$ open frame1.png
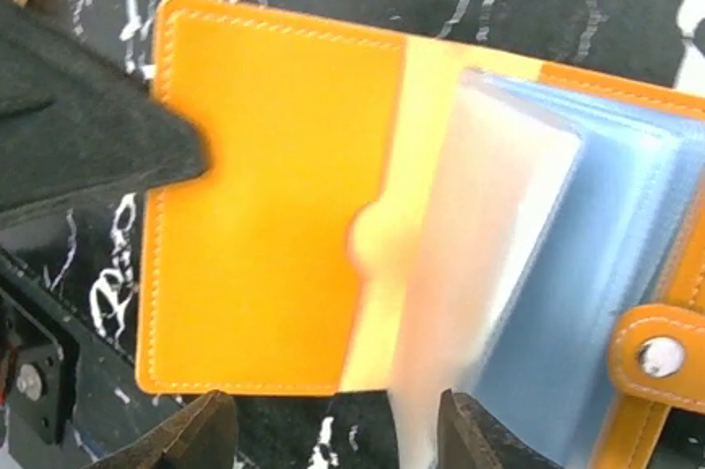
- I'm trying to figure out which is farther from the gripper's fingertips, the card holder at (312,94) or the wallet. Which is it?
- The card holder
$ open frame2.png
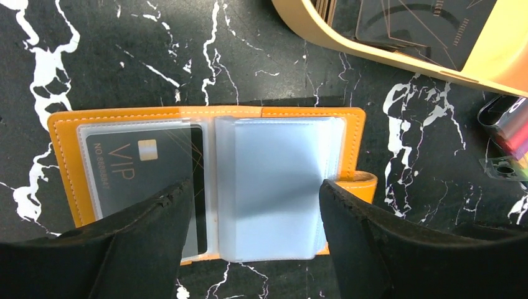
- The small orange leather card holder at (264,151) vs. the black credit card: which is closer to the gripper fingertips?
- The small orange leather card holder
